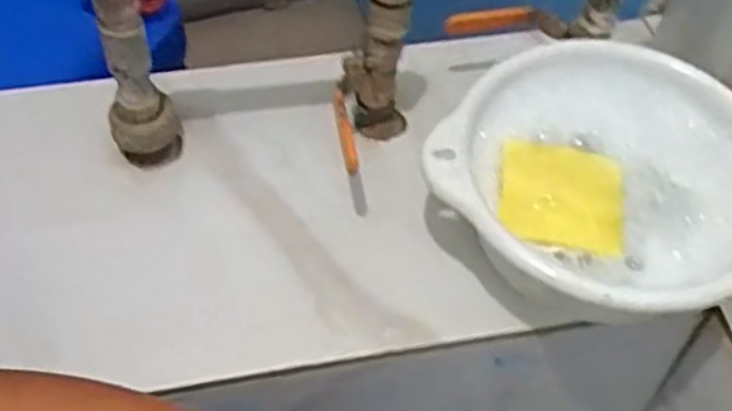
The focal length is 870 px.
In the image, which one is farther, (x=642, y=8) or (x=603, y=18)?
(x=642, y=8)

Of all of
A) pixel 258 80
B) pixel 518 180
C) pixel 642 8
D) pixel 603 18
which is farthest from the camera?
pixel 642 8

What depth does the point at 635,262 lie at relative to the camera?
52.8cm

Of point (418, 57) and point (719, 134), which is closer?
point (719, 134)

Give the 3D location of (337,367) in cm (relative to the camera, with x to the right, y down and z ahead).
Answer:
(-1.8, 10.1, 53.8)

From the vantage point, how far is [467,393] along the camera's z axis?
594 millimetres

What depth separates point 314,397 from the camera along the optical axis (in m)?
0.556

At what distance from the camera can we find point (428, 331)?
552mm

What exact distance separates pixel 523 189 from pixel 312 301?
15.0cm

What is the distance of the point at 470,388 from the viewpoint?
0.587 meters

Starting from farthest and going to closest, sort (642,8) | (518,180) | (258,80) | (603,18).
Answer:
(642,8), (258,80), (603,18), (518,180)

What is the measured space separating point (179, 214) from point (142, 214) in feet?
0.087

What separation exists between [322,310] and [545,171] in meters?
0.165

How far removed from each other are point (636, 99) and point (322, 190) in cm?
22.1

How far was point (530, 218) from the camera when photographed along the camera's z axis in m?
0.534

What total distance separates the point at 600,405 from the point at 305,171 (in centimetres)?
28.7

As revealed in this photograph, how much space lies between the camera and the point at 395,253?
0.597 m

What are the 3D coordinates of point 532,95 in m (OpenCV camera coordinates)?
(0.111, -0.073, 0.585)

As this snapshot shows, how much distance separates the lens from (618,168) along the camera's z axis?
1.860 feet

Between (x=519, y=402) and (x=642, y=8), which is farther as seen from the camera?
(x=642, y=8)

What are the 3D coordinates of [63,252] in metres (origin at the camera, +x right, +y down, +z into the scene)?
(-0.213, 0.033, 0.605)

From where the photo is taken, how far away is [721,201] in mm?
556

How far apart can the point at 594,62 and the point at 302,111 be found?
21.3cm
